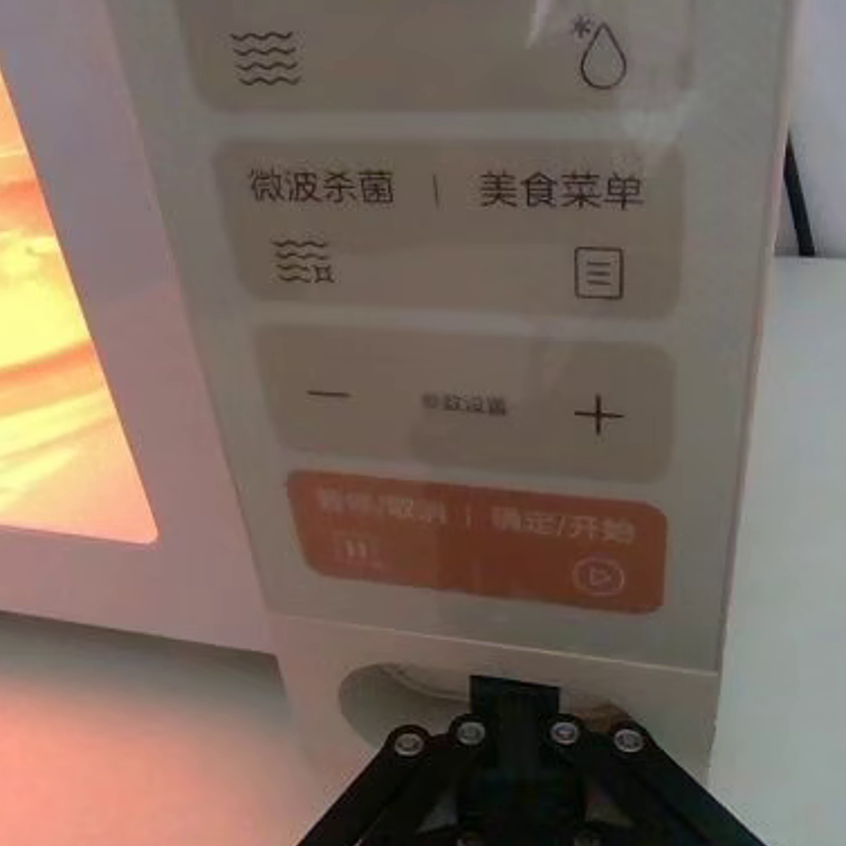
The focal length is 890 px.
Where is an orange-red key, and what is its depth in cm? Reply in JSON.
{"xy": [474, 546], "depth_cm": 13.8}
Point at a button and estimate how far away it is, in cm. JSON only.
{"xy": [391, 692], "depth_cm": 16.7}
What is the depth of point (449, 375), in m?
0.122
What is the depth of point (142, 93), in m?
0.111
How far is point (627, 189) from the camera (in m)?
0.102
